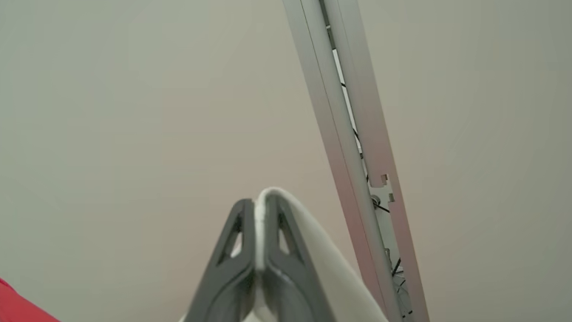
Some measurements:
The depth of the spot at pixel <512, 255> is 38.3cm.
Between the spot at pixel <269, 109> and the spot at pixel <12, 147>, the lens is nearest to the spot at pixel <269, 109>.
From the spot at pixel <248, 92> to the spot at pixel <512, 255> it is 31.9cm.
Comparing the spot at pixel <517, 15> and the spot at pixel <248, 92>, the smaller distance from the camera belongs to the spot at pixel <517, 15>.
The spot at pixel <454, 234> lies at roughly 39.6cm from the camera.
